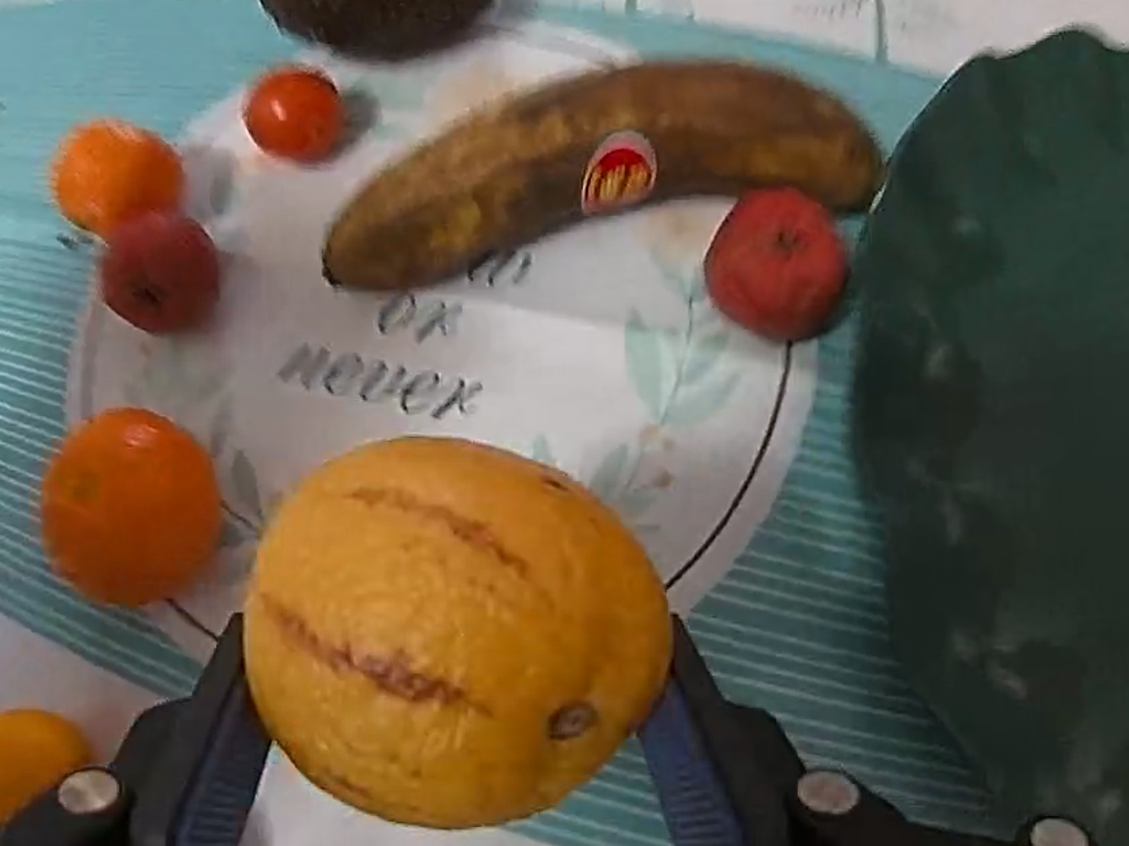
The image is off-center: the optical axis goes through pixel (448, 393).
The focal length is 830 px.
Find the yellow melon in the camera frame (x right, y down, z forward) and report its coordinates in centimeters. (0.0, 2.1, 8.1)
so where's the printed circle relative to the camera? x, y, z please, in centimeters, axes x right, y down, z forward. (3.2, -1.6, 19.7)
